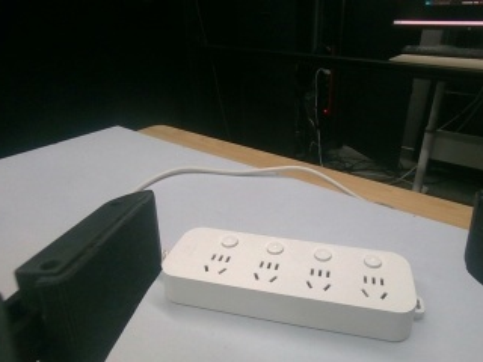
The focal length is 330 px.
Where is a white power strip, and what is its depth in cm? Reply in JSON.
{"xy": [335, 288], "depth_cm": 24.8}
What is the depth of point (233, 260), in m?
0.274
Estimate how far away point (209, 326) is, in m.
0.252
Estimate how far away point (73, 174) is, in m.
0.482
